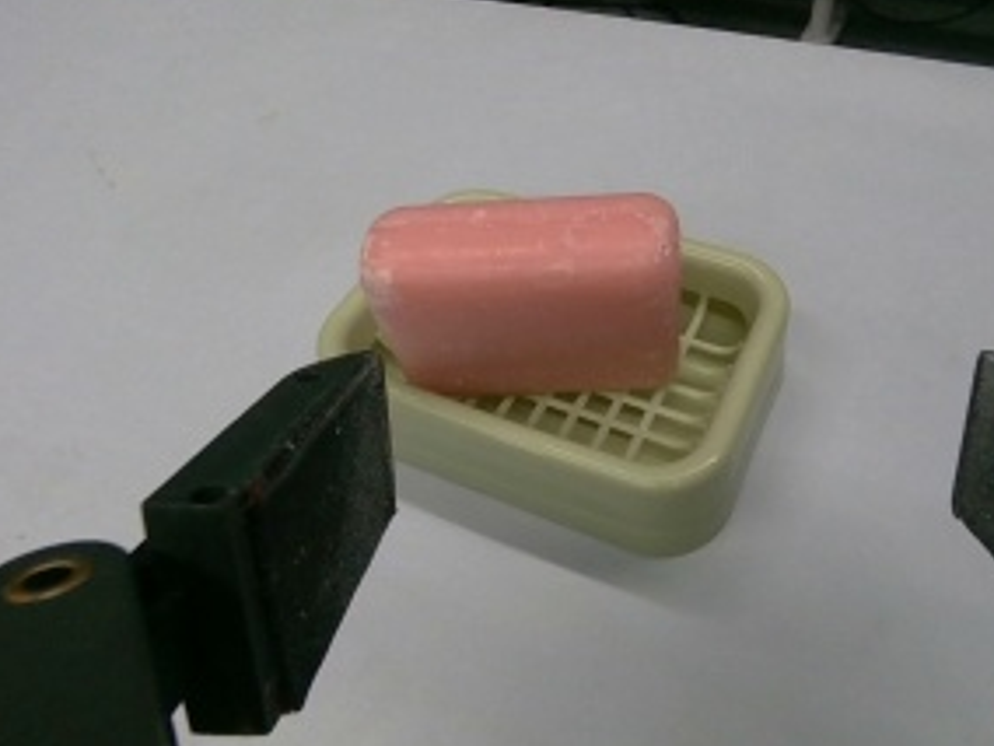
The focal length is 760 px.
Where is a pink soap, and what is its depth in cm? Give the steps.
Location: (523, 288)
Endpoints: (373, 304), (678, 288)
Apparent size = √((678 - 373)² + (304 - 288)²) = 305 px
Real size ≈ 7.3 cm
Distance from the camera = focal length · real size / apparent size = 760 · 7.3 / 305 = 18.2 cm
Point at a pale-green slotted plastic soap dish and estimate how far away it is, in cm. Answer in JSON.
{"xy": [621, 464], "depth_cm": 18.3}
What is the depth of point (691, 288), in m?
0.233
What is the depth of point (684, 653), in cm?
18.6
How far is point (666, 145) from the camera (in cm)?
31.3
